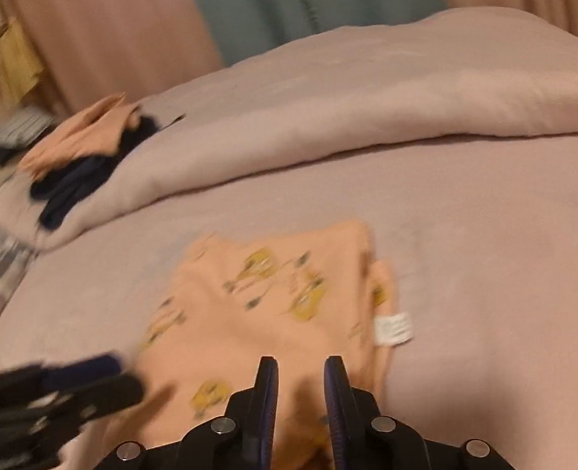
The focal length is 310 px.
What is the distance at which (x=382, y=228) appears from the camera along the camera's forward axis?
0.26 meters

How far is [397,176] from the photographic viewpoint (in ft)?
1.01

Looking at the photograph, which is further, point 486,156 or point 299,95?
point 299,95

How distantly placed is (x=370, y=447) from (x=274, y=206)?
296mm

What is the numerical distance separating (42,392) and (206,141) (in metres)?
0.37

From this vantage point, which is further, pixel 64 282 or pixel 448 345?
pixel 64 282

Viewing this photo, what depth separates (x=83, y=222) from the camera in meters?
0.55

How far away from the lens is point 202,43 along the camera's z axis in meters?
0.98

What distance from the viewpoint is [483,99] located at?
280mm

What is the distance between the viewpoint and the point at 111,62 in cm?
100.6

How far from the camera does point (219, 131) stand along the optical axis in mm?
414

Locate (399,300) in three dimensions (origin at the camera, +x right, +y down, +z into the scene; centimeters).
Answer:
(7.6, 4.3, 19.9)

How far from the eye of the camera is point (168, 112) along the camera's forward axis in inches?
28.74

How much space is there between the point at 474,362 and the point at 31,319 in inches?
25.51

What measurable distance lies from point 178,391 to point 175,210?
1.031 feet

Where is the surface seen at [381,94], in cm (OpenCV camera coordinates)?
(10.3, -16.4, 32.3)

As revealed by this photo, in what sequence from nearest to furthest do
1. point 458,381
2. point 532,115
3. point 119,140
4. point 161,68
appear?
point 458,381 < point 532,115 < point 119,140 < point 161,68

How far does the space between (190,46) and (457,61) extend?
0.97 metres

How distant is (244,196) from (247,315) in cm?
20.9

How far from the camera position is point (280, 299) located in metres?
0.21

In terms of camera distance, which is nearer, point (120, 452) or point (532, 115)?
point (120, 452)

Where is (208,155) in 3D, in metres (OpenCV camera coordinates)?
(-0.110, -0.111, 0.411)

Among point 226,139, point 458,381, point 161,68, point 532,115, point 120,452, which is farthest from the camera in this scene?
point 161,68
